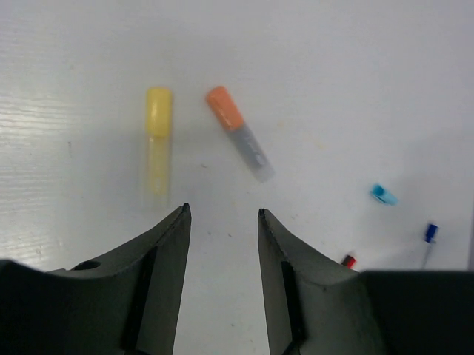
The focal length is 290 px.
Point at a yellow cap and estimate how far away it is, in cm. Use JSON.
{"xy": [158, 96], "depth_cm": 26.7}
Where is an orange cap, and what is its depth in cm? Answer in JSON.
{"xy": [219, 100], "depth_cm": 29.4}
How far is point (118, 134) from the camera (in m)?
0.268
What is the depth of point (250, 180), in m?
0.340
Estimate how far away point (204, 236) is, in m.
0.322
